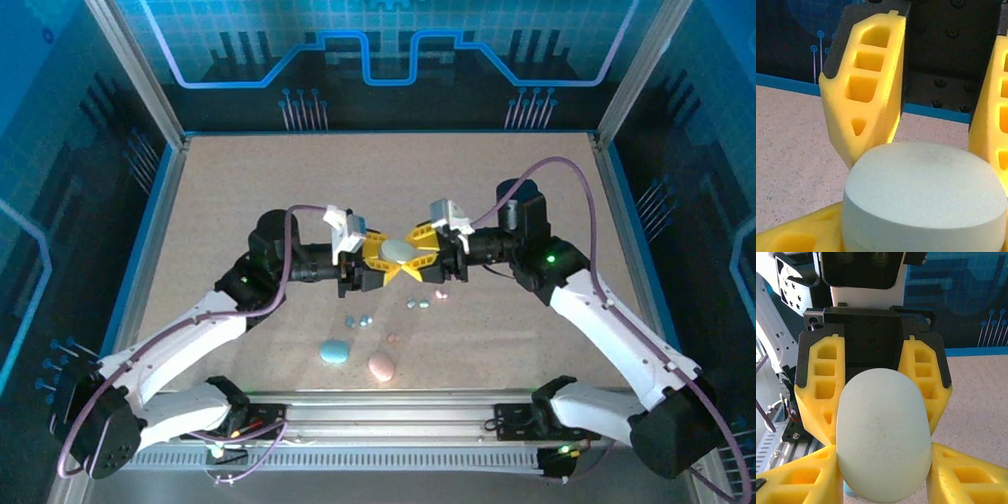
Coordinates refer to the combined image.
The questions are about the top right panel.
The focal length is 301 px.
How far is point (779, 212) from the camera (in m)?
0.429
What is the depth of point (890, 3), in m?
0.125
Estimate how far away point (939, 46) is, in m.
0.146
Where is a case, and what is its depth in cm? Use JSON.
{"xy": [922, 224], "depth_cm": 5.6}
